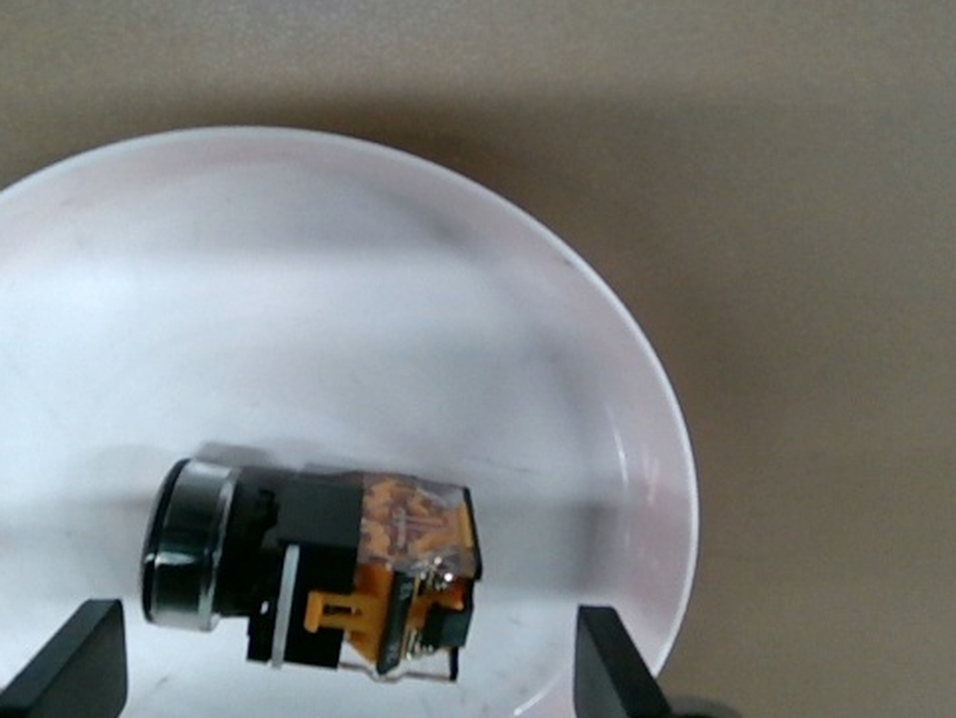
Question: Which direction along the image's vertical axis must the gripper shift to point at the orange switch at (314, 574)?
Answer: up

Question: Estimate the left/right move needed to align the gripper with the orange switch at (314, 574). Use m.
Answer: left: 0.007

